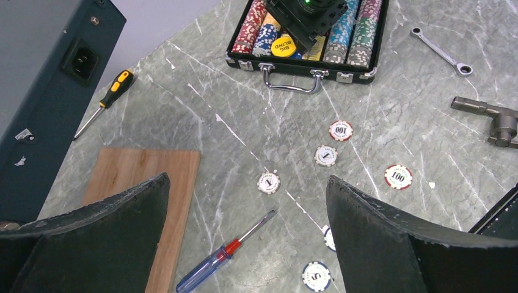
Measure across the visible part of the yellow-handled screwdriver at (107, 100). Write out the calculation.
Actual size ≈ 18.5 cm
Endpoints: (79, 135), (131, 71)
Size in pixels = sqrt((131 - 79)^2 + (135 - 71)^2) = 82 px
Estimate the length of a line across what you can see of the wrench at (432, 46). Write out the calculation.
Actual size ≈ 13.6 cm
Endpoints: (411, 31), (470, 74)
Size in pixels = sqrt((470 - 411)^2 + (74 - 31)^2) = 73 px
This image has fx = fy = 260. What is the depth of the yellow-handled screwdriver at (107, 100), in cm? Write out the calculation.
Depth = focal length * actual size / size in pixels = 260 * 18.5 / 82 = 58.7 cm
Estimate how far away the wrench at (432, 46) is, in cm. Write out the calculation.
Depth = focal length * actual size / size in pixels = 260 * 13.6 / 73 = 48.4 cm
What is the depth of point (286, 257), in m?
0.402
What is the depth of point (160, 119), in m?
0.559
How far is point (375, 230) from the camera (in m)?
0.085
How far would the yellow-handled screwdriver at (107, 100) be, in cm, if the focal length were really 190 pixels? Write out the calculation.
Depth = focal length * actual size / size in pixels = 190 * 18.5 / 82 = 42.9 cm
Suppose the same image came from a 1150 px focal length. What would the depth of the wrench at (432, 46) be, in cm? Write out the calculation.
Depth = focal length * actual size / size in pixels = 1150 * 13.6 / 73 = 214.2 cm
